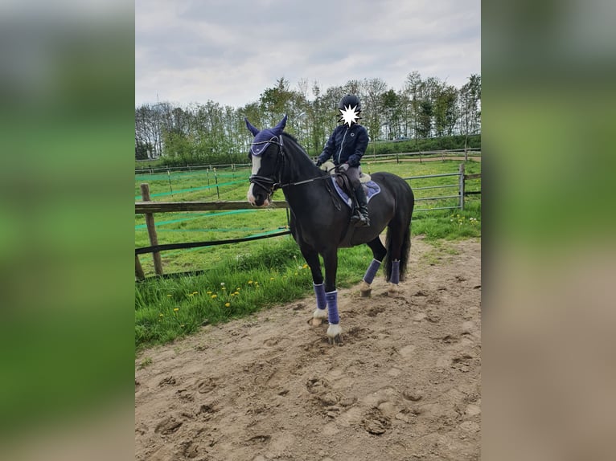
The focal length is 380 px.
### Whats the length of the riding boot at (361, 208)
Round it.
0.4 m.

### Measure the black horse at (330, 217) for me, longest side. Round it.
2.1 m.

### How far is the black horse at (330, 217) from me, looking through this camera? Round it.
3.4 m.

